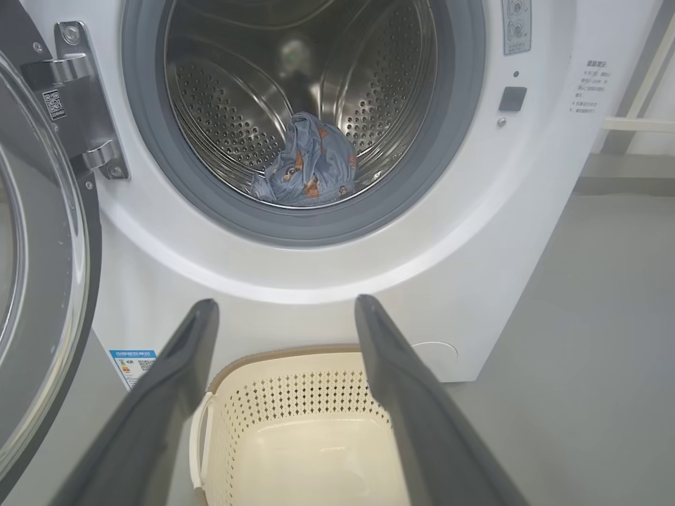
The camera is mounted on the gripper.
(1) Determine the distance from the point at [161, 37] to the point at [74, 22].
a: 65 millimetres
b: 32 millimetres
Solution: a
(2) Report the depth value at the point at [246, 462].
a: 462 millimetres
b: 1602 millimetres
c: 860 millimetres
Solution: a
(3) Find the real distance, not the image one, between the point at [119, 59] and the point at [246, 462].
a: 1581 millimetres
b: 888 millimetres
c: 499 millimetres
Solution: c
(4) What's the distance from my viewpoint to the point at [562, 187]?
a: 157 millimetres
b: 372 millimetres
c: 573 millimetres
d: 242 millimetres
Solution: b
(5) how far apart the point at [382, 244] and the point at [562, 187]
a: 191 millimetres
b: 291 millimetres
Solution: a
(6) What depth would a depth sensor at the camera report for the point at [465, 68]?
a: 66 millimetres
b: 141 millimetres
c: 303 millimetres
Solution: c
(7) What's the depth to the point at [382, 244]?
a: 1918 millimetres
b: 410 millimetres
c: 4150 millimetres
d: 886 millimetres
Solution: b
